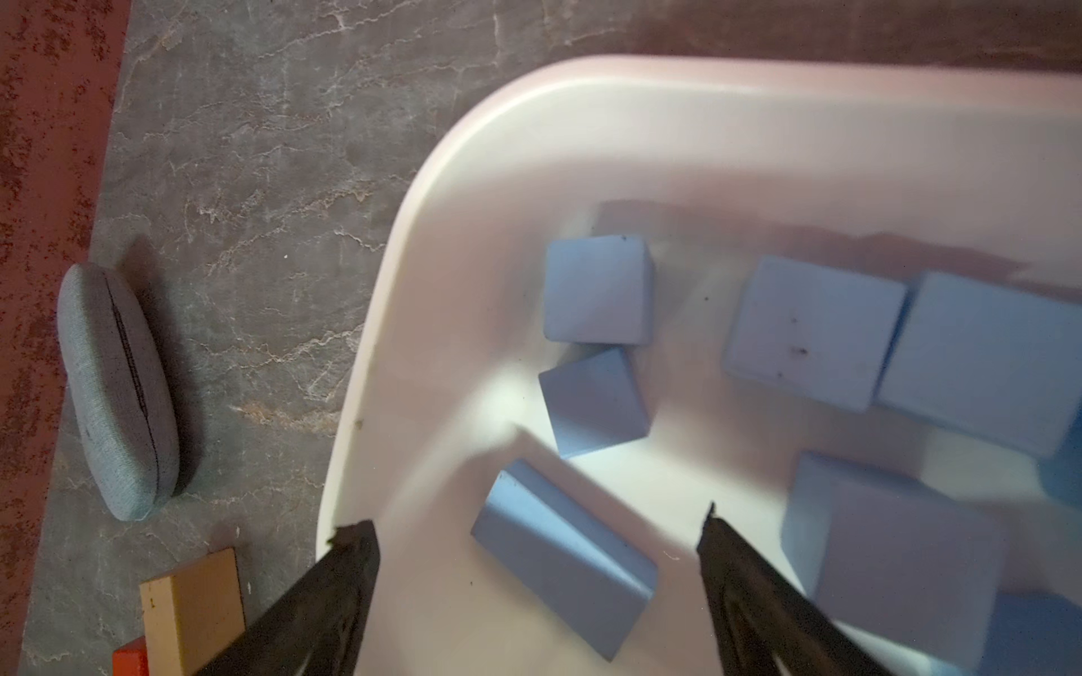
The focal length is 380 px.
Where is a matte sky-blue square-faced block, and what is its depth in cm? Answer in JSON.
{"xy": [584, 571], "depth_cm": 12.4}
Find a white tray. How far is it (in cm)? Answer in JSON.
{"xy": [892, 172], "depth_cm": 7.5}
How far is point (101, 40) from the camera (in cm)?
34.5
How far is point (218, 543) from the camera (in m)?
0.22
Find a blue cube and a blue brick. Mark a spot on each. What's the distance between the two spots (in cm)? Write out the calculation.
Blue cube: pixel (599, 271), depth ≈ 11.3 cm
Blue brick: pixel (595, 407), depth ≈ 12.6 cm
Difference in the image plane ≈ 4.0 cm
Depth difference = 12.6 - 11.3 = 1.3 cm
Straight-line distance = sqrt(difference in the image plane^2 + depth difference^2) = sqrt(4.0^2 + 1.3^2) = 4.2 cm
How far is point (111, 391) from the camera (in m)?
0.22
